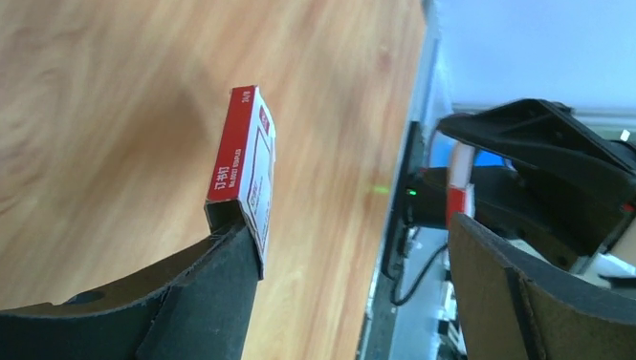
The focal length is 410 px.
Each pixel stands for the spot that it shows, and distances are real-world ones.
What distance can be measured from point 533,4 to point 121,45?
0.590m

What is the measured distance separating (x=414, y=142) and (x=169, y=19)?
394 mm

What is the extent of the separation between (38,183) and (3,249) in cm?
2.0

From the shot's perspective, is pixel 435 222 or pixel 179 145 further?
pixel 435 222

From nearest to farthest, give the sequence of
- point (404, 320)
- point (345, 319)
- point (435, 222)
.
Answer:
point (345, 319) < point (435, 222) < point (404, 320)

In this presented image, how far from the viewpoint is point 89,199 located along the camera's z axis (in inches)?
5.64

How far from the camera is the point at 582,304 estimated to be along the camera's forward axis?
6.5cm

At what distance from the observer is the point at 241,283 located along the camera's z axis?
123 mm

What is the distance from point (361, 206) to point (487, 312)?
0.946 ft

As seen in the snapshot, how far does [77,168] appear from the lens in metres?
0.139

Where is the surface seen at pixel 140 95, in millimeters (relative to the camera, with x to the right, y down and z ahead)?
(-64, -31, 157)

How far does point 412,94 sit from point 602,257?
31.7 centimetres

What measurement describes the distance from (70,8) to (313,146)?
6.85 inches

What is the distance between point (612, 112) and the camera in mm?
691

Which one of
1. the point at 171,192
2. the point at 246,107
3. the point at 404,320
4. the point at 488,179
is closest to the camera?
the point at 246,107

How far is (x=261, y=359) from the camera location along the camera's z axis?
0.826 feet

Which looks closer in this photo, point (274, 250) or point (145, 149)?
point (145, 149)

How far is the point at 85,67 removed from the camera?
13.7 centimetres

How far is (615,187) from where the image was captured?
227 millimetres

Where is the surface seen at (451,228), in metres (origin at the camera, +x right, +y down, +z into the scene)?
(0.046, 0.017, 0.138)

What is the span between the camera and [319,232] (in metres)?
0.311

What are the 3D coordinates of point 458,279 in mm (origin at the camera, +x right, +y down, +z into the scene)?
(44, 31, 127)
